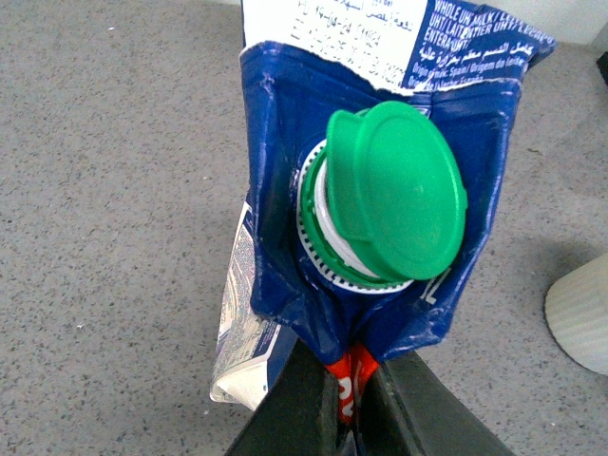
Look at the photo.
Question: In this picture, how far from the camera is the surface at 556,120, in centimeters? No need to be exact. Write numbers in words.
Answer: forty centimetres

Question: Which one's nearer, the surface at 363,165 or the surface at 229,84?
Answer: the surface at 363,165

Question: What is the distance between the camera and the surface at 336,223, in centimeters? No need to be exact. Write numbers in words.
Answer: six centimetres

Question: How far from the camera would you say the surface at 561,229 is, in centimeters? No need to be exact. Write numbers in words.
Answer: thirty-three centimetres

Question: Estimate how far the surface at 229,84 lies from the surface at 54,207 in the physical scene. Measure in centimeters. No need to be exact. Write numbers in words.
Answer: nineteen centimetres

